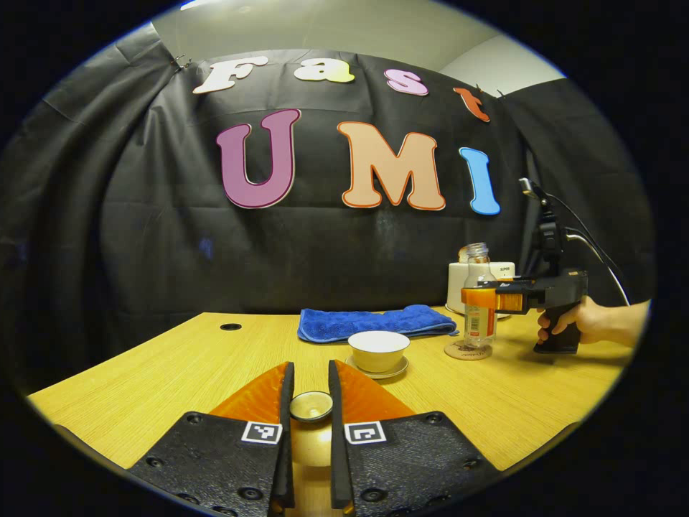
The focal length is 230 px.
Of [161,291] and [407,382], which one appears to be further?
[161,291]

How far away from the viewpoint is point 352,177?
1.947 ft

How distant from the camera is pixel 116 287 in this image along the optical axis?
40.7cm

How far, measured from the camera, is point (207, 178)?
21.71 inches

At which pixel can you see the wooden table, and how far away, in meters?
(162, 373), 0.198 meters

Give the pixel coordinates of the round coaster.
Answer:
(469,354)

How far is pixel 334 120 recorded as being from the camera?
591mm

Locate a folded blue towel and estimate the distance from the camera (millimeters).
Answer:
(375, 322), 454 millimeters

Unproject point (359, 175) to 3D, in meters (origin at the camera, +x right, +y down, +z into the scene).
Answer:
(0.046, -0.258, 0.594)

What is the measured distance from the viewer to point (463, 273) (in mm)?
582

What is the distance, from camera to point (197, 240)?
21.79 inches

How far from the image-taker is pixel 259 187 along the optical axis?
1.793ft

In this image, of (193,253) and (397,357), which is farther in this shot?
(193,253)

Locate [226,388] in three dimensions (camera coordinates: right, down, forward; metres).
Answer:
(-0.136, 0.180, 0.208)

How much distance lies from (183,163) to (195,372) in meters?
0.67

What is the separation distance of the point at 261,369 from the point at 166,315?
469 millimetres

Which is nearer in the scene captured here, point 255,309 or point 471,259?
point 471,259

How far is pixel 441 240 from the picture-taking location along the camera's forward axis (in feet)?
2.15

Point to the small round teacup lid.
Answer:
(310, 406)

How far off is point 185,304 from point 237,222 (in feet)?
1.05

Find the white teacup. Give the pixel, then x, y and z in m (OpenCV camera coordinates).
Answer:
(378,350), at (0.047, 0.132, 0.271)

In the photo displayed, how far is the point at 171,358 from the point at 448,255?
74.6cm
